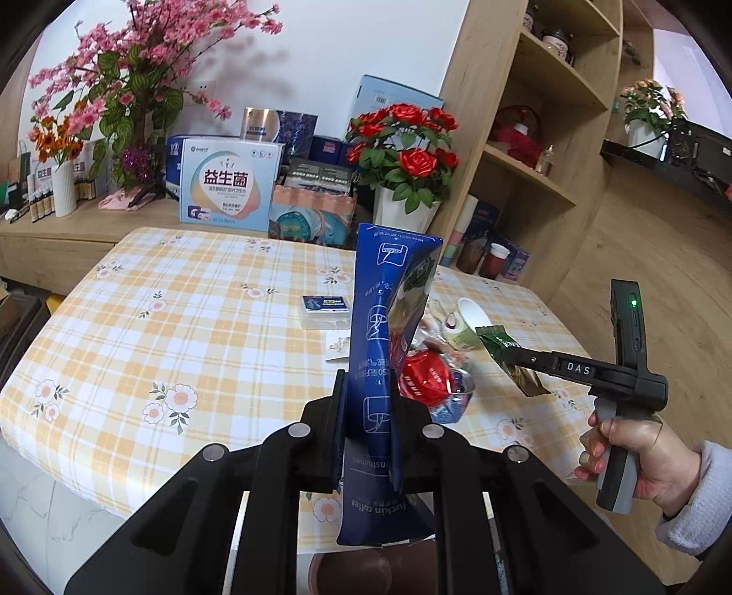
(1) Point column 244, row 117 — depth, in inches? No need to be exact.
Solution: 24 in
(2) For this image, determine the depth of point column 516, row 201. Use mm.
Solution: 943 mm
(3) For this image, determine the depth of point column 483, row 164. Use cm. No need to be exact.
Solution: 90 cm
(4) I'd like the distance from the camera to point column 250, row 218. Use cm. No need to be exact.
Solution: 67 cm
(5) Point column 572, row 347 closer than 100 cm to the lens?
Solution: yes
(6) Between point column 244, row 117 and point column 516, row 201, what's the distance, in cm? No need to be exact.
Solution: 100 cm
